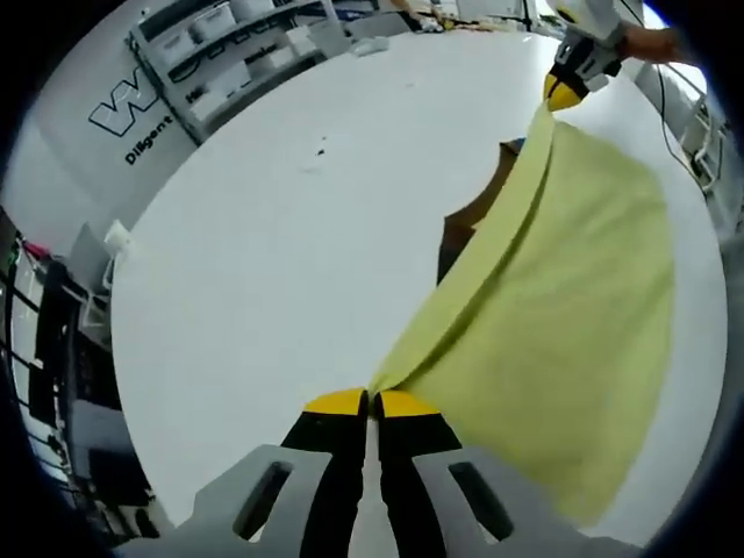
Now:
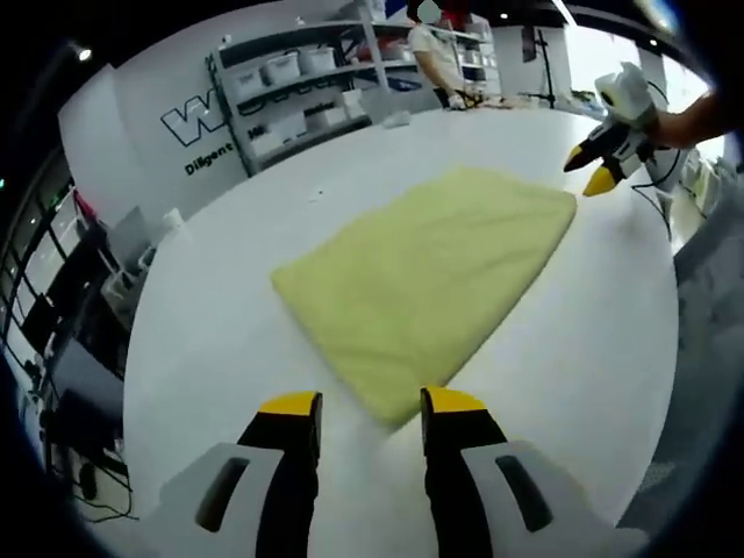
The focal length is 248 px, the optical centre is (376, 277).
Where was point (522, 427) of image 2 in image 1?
out of view
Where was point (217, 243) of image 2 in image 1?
[179, 271]
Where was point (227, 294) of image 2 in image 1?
[240, 397]
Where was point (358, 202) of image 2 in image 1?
[403, 171]
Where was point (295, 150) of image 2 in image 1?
[244, 102]
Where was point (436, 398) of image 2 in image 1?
on the gripper
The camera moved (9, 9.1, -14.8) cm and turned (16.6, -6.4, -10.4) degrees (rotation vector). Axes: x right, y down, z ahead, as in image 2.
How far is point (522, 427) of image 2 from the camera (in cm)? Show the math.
In image 1: out of view, so can't triangulate
Estimated depth: about 11.2 cm
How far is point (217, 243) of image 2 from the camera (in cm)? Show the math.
In image 1: (179, 271)
Lens distortion: too large to triangulate
Estimated depth: about 42.0 cm
